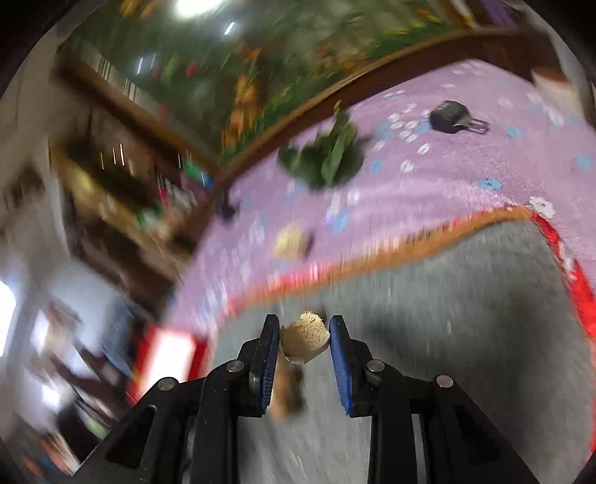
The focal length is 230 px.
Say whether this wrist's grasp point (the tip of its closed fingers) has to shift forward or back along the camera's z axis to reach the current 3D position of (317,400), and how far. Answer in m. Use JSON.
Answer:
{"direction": "forward", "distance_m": 0.032}

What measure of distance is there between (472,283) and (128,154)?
2.78 meters

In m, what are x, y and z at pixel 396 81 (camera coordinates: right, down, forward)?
(0.485, -0.924, 0.803)

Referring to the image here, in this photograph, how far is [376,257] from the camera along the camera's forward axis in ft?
0.66

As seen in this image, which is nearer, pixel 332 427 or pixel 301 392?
pixel 332 427

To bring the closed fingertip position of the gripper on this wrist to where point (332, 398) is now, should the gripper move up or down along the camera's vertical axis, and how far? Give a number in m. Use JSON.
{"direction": "down", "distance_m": 0.066}

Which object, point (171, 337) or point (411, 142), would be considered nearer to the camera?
point (411, 142)

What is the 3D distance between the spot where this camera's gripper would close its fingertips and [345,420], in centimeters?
8.3

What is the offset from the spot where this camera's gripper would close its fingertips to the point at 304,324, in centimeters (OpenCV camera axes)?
(0.1, -0.6, -1.4)

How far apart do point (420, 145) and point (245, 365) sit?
31.6cm

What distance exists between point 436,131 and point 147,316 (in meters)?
4.22

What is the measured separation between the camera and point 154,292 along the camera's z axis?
11.668ft

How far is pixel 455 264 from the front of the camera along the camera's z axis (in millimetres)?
142

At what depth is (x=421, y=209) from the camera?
19.4 cm

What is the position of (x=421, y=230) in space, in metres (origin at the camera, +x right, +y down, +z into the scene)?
(0.105, -0.030, 0.179)

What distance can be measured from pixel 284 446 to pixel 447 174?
0.995 feet

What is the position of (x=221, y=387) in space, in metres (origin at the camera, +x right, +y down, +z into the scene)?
(-0.026, 0.041, 0.066)

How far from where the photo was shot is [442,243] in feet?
0.52

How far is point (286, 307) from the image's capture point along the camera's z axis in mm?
241

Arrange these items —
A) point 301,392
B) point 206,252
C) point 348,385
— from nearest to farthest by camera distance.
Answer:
point 348,385
point 301,392
point 206,252

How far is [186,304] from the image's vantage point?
480mm

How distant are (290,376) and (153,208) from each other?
2.45m

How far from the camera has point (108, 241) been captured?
2.90 metres

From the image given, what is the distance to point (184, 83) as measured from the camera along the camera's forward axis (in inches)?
37.59

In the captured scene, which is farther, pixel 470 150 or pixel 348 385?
pixel 470 150

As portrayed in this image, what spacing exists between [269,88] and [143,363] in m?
1.39

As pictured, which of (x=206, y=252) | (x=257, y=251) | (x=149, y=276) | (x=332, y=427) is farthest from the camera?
(x=149, y=276)
